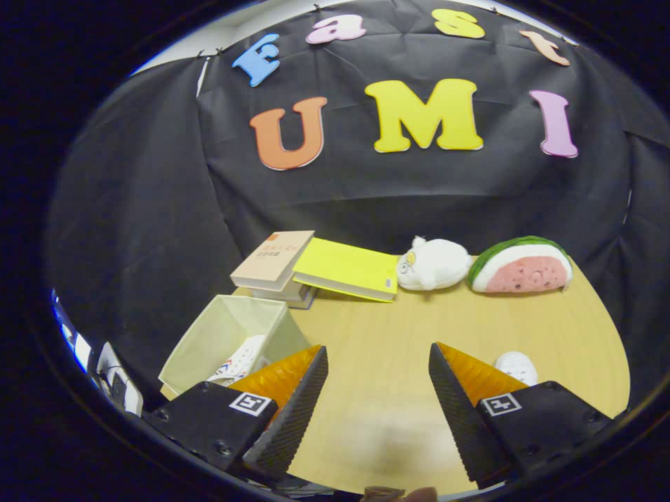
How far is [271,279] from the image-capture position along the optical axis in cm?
51.2

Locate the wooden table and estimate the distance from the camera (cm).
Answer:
(375, 328), 46.6 cm

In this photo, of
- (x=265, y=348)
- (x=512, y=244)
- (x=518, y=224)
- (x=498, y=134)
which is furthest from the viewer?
(x=518, y=224)

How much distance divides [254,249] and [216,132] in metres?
0.687

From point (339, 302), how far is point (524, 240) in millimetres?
503

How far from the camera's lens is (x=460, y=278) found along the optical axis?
1.581 ft

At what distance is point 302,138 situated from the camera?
2.350 feet

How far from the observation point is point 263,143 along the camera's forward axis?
77.0 centimetres

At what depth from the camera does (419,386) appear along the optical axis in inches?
11.76

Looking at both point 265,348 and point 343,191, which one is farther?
point 343,191

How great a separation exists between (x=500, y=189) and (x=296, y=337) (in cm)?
75.5

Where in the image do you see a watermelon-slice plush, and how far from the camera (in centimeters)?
(522, 265), 36.5 centimeters

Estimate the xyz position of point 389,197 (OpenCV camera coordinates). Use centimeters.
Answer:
(17.5, -20.6, 71.9)

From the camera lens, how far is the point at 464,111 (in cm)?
47.7

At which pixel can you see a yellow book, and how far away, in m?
(347, 268), 0.559 m

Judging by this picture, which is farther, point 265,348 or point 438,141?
point 438,141

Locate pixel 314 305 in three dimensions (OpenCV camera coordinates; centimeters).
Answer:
(-6.0, 16.6, 59.5)

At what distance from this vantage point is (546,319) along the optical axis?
11.79 inches

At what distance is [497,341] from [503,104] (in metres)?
0.788

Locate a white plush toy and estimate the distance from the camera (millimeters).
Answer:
(435,263), 480 millimeters

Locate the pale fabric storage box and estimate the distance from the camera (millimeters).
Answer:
(208, 335), 392 millimeters

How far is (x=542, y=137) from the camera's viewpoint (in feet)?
1.274
